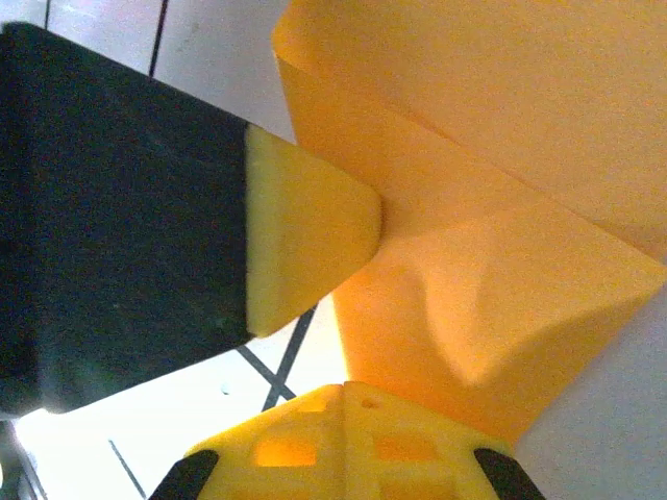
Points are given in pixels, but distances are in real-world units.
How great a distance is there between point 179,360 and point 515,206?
0.066 meters

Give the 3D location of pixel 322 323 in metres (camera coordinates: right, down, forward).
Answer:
(-0.003, 0.018, 0.109)

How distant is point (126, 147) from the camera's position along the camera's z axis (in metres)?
0.057

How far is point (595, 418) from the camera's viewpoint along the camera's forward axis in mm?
73

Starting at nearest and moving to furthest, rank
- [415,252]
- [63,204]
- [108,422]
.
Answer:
1. [63,204]
2. [415,252]
3. [108,422]

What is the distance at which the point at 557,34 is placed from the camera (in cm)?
7.1

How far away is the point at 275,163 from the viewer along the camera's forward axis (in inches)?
2.53

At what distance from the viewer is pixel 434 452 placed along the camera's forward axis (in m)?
0.066

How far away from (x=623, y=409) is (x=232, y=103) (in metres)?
0.120

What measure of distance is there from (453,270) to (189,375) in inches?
4.23

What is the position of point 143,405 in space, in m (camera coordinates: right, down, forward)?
(-0.079, 0.063, 0.171)

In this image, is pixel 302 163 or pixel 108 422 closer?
pixel 302 163

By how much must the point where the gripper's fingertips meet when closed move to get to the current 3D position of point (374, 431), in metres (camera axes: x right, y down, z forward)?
(0.005, -0.004, -0.023)

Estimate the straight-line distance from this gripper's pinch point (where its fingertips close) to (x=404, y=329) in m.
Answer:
0.022

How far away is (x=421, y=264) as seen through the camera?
0.296 ft

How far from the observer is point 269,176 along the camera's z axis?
6.4 centimetres

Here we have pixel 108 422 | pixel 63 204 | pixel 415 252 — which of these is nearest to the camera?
pixel 63 204

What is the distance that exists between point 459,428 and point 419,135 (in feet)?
0.190

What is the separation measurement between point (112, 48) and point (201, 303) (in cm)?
14.9

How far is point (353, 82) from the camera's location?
9.7cm

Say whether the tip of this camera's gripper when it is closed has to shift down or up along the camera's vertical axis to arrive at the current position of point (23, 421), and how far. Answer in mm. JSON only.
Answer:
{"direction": "down", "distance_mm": 75}

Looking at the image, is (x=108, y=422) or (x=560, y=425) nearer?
(x=560, y=425)

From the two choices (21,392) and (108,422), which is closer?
(21,392)

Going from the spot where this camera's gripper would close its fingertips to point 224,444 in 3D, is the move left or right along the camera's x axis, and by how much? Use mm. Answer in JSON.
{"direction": "left", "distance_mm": 20}

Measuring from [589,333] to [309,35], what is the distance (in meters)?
0.092

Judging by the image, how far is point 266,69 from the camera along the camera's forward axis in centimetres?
11.3

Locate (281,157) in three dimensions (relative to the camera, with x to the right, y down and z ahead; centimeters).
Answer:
(-0.8, -1.5, 6.5)
